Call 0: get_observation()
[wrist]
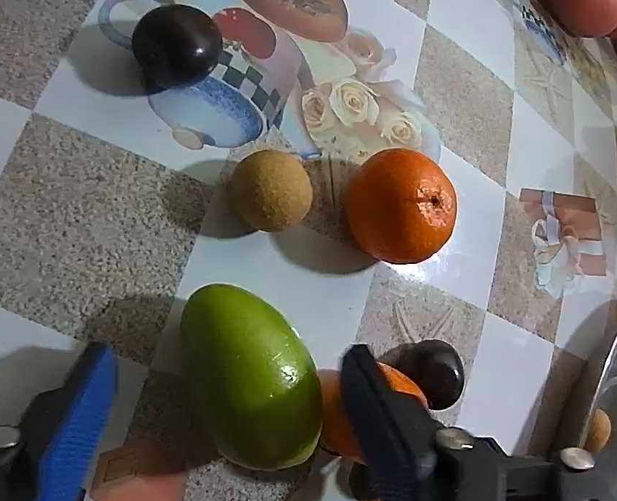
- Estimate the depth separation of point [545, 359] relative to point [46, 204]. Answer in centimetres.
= 9.6
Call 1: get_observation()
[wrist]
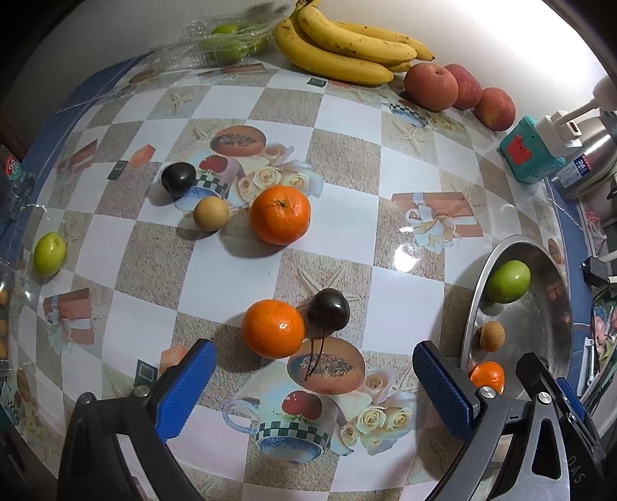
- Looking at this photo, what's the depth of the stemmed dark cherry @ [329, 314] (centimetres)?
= 14.2
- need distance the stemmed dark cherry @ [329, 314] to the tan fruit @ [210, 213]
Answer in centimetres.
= 10.3
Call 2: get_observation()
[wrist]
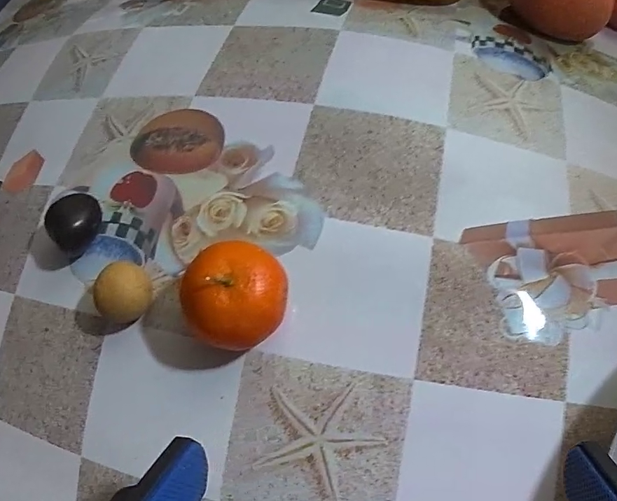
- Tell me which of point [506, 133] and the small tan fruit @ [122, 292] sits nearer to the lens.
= small tan fruit @ [122, 292]
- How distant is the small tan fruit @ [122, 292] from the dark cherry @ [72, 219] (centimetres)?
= 4.8
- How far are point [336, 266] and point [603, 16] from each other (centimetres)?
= 24.0
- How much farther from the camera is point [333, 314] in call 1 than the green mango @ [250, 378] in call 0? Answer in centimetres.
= 3.4
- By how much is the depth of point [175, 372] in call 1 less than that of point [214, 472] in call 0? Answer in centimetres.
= 5.7
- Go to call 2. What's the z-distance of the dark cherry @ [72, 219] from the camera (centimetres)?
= 17.4
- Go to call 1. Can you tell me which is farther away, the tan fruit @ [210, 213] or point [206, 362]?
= tan fruit @ [210, 213]
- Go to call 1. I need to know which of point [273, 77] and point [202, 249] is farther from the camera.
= point [273, 77]
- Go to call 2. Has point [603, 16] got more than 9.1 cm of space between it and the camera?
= Yes.
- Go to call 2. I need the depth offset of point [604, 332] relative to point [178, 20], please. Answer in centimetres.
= -9.7
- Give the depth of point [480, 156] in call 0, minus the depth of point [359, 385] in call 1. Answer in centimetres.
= 5.2
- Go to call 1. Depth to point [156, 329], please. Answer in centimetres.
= 14.2
